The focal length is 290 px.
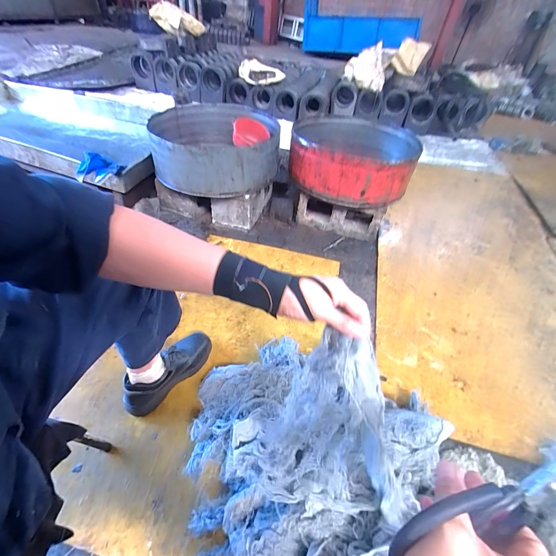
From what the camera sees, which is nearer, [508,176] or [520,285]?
[520,285]

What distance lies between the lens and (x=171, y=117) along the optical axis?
1374 mm

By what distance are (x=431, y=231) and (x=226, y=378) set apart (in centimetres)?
122.3

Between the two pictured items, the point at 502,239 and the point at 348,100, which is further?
the point at 348,100

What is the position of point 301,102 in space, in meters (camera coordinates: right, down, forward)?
(0.193, -1.456, 2.428)

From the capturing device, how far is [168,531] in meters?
0.59

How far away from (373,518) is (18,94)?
299.1 centimetres

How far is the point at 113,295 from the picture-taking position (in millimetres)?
459

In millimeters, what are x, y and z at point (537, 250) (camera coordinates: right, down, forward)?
(1229, -130, 1382)

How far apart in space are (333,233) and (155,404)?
3.193 feet

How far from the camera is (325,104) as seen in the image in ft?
7.63

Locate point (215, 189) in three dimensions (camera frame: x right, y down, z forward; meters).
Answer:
(-0.249, -0.348, 1.157)

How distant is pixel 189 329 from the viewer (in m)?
0.94

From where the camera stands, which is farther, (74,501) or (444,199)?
(444,199)

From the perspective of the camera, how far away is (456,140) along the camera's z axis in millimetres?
2201

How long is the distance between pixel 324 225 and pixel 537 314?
0.88m

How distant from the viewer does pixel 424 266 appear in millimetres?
1207

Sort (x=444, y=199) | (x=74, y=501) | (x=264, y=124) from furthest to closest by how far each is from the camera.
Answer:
(x=444, y=199), (x=264, y=124), (x=74, y=501)

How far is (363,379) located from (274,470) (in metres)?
0.29

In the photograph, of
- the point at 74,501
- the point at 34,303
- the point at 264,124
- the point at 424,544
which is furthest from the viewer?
the point at 264,124

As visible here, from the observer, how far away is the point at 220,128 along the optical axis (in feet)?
4.84

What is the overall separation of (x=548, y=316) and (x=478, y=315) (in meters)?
0.27

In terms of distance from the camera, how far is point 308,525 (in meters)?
0.49
